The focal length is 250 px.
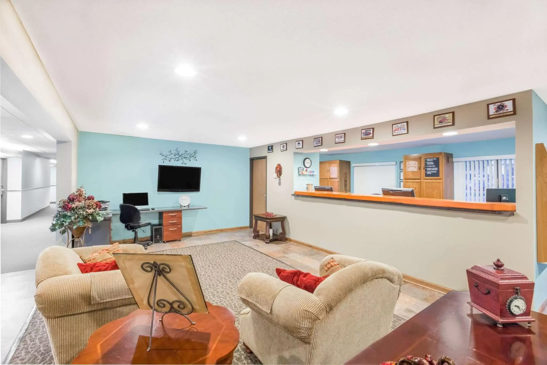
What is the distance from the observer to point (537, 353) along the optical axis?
84 cm

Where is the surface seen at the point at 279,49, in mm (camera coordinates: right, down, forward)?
(42, -1001, 1869)

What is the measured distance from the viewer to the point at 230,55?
6.45ft

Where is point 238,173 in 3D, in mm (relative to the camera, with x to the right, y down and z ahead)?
(-999, -270, 7137)

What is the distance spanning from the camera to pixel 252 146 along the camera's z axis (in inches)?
276

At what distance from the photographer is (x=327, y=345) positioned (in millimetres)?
1468

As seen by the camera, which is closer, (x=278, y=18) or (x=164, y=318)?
(x=164, y=318)

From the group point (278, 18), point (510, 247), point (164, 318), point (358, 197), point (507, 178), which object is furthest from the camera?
point (507, 178)

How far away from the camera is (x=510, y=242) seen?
273cm

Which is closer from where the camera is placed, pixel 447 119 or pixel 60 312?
pixel 60 312

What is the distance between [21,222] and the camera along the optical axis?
7.81 m

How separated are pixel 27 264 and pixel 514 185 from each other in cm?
945

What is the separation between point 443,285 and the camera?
128 inches

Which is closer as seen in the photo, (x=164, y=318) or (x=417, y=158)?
(x=164, y=318)

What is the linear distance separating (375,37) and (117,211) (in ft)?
18.1

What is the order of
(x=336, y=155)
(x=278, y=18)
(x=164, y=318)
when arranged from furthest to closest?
(x=336, y=155)
(x=278, y=18)
(x=164, y=318)

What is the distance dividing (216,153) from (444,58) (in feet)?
18.4

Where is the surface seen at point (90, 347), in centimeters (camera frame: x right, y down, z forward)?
(-79, 71, 107)

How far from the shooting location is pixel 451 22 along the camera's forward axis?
5.04 ft

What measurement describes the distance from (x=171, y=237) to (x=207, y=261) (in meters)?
1.81

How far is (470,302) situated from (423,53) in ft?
5.66

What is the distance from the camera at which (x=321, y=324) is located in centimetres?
140

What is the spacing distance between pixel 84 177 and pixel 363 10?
5.78 metres
